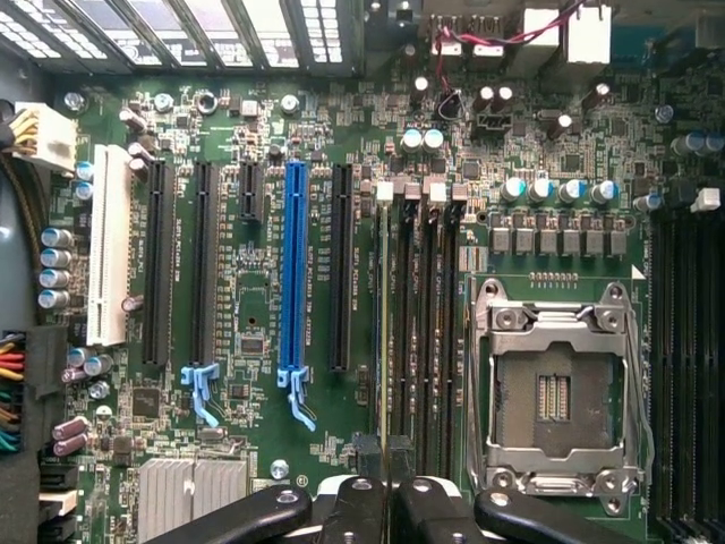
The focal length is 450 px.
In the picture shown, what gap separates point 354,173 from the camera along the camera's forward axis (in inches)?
7.99

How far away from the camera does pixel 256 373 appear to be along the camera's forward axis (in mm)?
201

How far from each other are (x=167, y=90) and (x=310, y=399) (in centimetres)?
15.7

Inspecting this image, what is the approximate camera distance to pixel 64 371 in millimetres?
192

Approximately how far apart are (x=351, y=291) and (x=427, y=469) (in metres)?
0.085

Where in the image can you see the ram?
[383, 307]

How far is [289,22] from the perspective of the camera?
0.163m

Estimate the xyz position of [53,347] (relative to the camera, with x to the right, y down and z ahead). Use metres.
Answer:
(-0.132, 0.030, 0.190)

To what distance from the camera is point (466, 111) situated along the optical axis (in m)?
0.203

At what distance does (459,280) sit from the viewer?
0.201m

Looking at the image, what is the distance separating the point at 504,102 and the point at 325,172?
0.085 meters

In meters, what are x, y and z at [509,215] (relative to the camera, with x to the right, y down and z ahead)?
(0.067, -0.028, 0.202)

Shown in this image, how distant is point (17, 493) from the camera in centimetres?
16.6

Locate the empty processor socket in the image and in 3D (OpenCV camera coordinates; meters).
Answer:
(555, 397), at (0.086, 0.053, 0.197)

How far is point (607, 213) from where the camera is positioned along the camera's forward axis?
0.201 metres

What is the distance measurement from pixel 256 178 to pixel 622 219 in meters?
0.165
